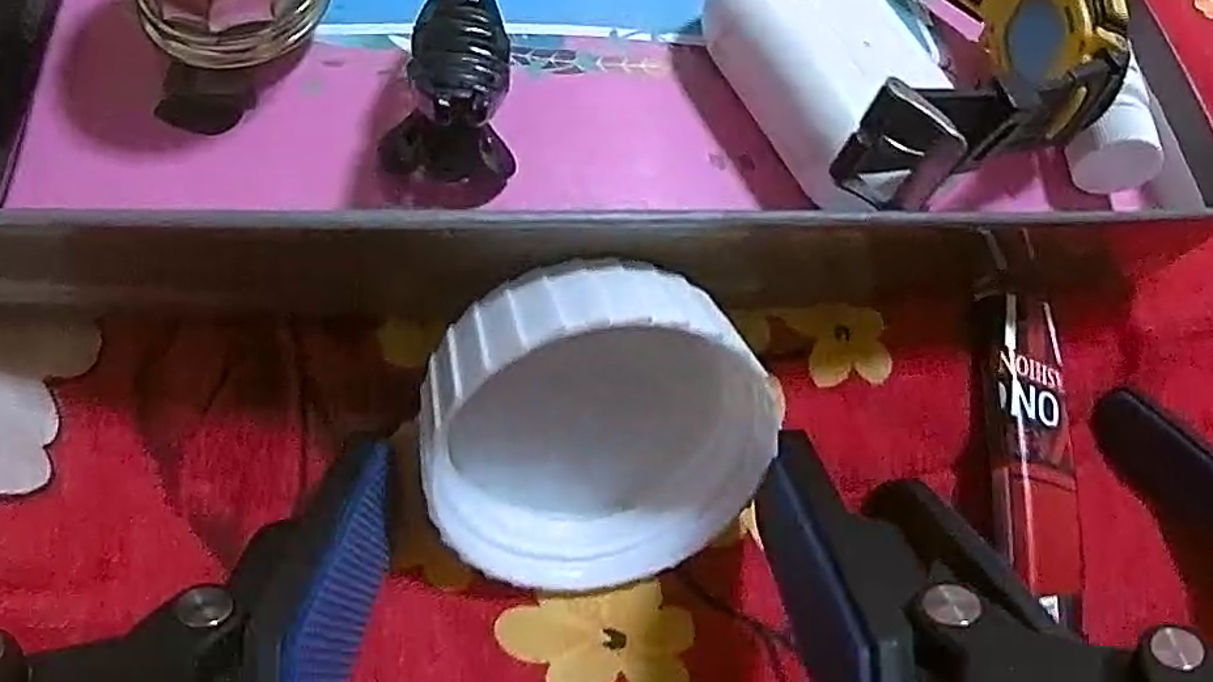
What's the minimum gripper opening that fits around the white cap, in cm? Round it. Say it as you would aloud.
Five centimetres.
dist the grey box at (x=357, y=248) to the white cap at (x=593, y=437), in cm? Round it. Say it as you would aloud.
Four centimetres.
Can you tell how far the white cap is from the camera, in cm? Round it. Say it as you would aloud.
Eleven centimetres.
